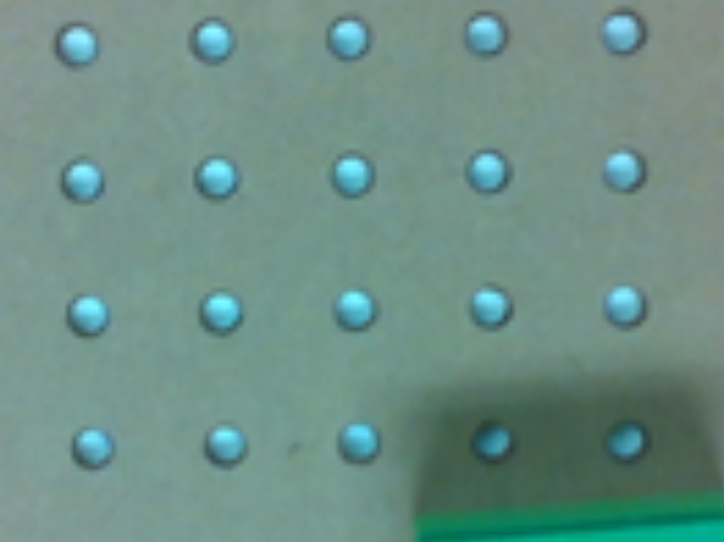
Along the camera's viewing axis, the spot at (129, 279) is 31.7 cm out.
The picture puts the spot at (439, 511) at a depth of 31.8 cm.
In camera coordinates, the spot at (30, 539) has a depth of 32.0 cm.
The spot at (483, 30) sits 31.7 cm from the camera.
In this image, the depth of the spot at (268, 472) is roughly 31.9 cm.
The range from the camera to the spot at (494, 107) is 31.6 cm.
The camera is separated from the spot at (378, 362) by 31.8 cm.
